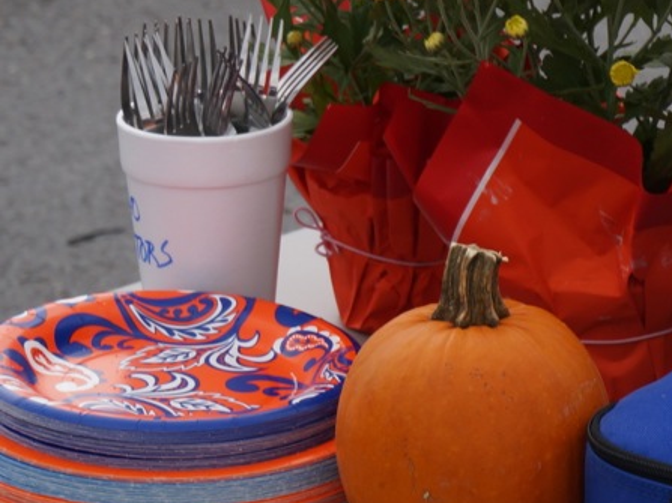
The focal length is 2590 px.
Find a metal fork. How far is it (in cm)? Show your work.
Location: (184, 87)
Endpoints: (181, 21), (182, 135)
Apparent span = √((182 − 181)² + (135 − 21)²) = 114 px
True span ≈ 6.4 cm
Depth = focal length × true span / apparent span = 2590 × 6.4 / 114 = 145.4 cm
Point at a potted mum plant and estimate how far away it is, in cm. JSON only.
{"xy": [526, 59], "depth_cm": 145.3}
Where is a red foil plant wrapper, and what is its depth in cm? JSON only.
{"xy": [605, 221], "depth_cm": 138.9}
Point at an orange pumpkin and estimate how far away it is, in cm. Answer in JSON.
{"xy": [469, 431], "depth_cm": 124.5}
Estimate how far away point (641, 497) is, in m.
1.21
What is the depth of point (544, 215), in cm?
139.2
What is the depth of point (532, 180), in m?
1.39
